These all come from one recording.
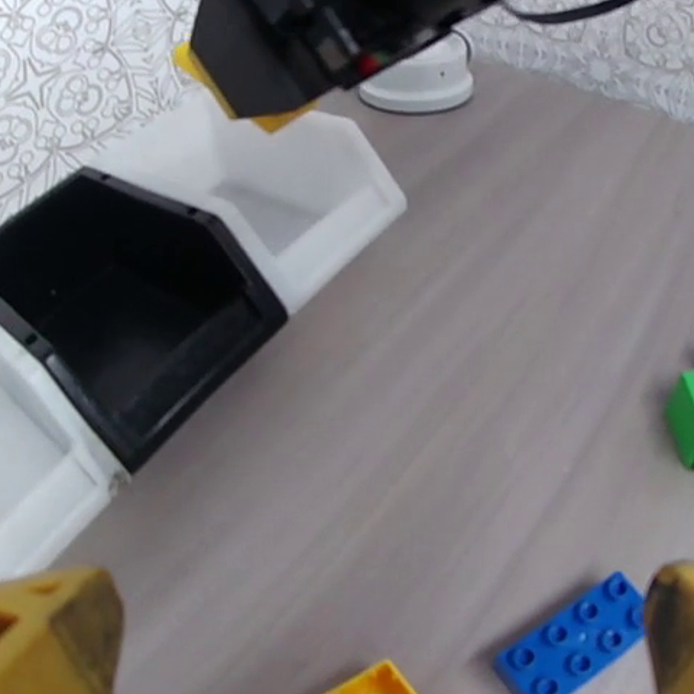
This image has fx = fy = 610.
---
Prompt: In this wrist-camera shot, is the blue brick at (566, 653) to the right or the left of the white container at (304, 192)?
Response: right

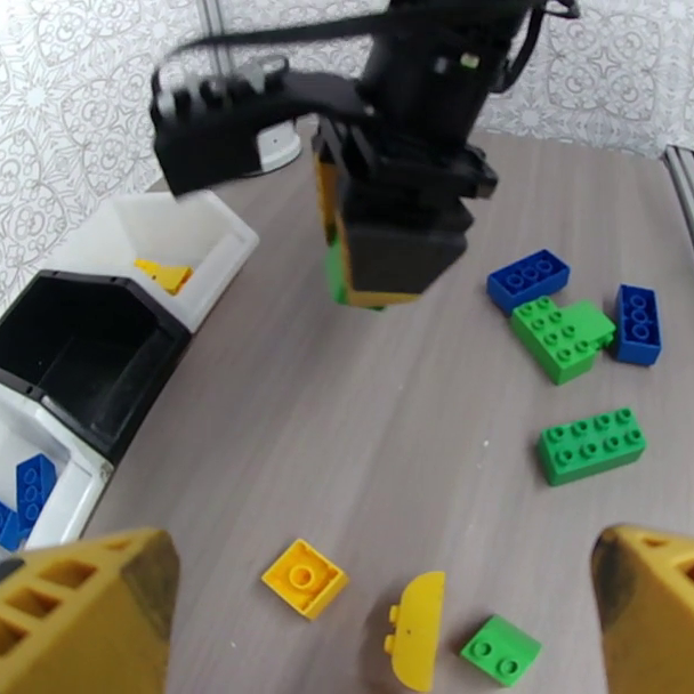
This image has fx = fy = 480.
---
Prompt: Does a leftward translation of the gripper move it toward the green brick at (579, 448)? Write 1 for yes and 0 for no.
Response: 0

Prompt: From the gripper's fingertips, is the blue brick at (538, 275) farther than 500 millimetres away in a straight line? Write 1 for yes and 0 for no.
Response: 0

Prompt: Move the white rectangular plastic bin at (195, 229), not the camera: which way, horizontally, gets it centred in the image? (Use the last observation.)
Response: right

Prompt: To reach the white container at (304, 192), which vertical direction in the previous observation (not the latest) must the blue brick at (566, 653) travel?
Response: up

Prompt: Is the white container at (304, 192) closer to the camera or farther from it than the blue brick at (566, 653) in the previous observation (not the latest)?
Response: farther

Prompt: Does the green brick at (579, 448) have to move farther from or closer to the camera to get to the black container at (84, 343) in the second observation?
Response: farther

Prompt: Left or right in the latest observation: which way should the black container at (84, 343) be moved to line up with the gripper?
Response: right

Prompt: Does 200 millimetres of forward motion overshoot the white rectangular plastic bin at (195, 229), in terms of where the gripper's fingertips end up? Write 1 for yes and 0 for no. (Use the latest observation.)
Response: 0

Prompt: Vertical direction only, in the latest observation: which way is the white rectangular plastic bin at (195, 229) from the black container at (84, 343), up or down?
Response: up

